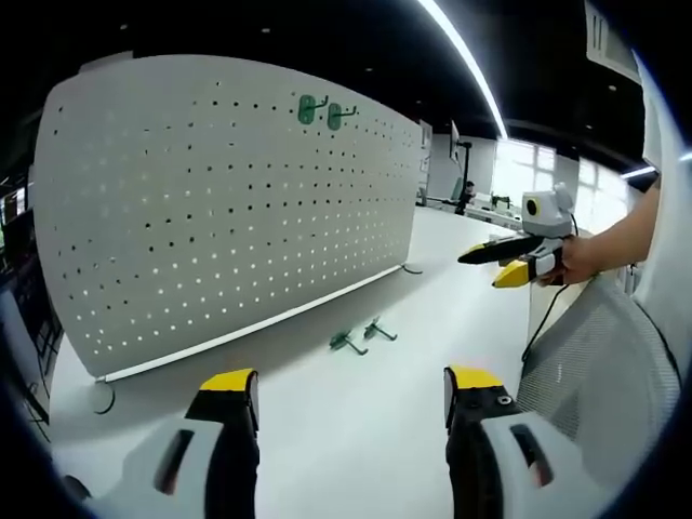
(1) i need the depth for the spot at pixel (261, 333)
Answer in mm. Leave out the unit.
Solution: 312
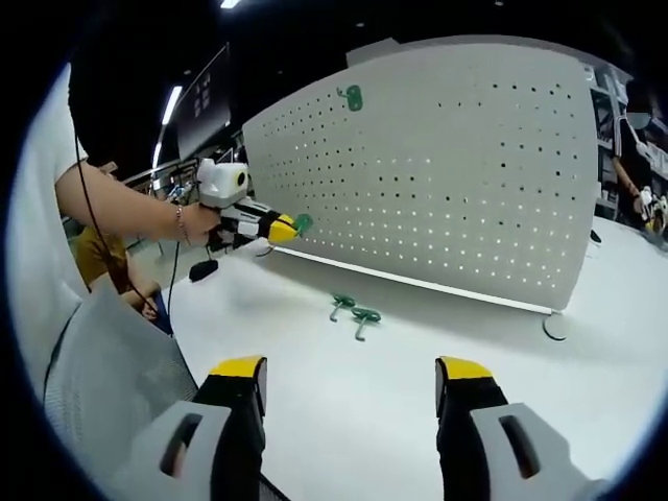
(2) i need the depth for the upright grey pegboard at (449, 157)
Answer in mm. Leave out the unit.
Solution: 245
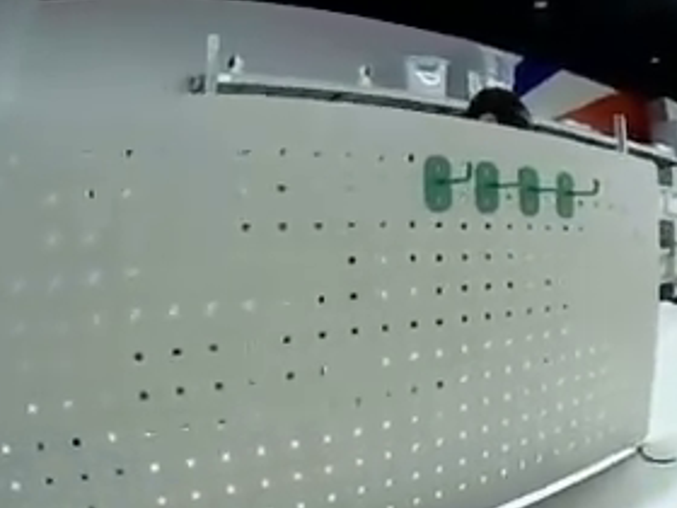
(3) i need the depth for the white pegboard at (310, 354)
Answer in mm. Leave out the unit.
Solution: 358
